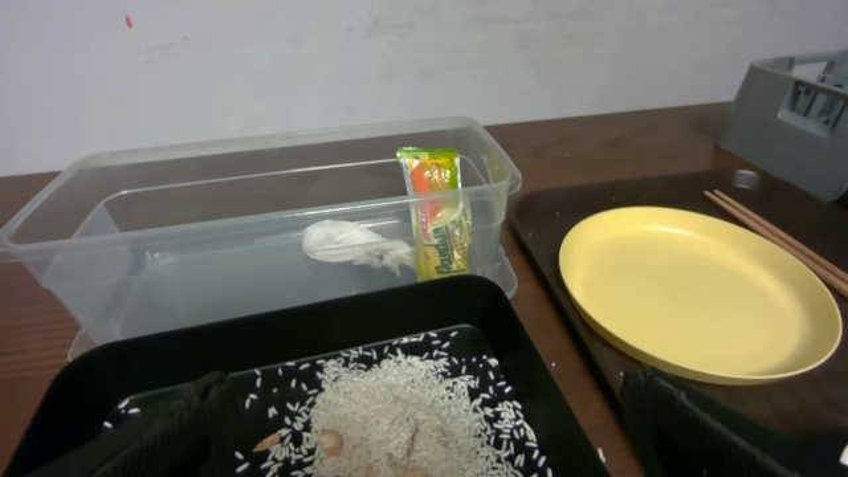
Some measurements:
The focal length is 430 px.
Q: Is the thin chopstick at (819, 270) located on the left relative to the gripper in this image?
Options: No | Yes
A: No
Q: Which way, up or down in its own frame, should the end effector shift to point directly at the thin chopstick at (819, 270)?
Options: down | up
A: down
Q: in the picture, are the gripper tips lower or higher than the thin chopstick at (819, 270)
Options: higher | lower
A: lower
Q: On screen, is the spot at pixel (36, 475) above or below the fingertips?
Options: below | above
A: below
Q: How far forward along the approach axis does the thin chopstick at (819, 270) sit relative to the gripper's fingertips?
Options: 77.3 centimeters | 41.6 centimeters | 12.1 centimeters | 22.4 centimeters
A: 22.4 centimeters
